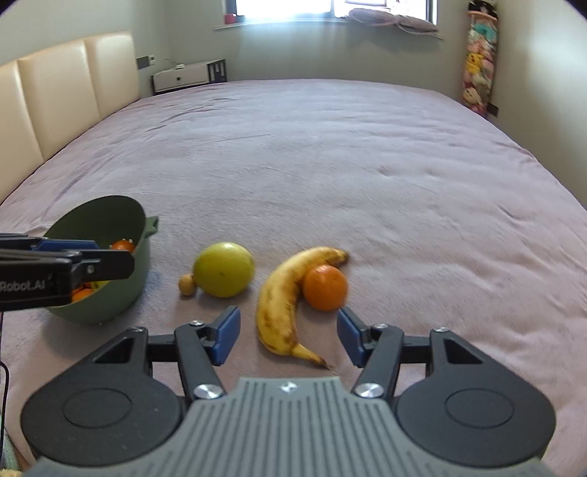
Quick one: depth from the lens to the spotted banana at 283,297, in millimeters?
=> 274
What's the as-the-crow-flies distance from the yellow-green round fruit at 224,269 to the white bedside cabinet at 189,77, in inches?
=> 78.3
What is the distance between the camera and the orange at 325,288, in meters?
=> 0.274
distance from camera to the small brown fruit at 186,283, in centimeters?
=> 30.9
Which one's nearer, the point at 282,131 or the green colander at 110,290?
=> green colander at 110,290
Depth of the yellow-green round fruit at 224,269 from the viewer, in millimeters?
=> 284
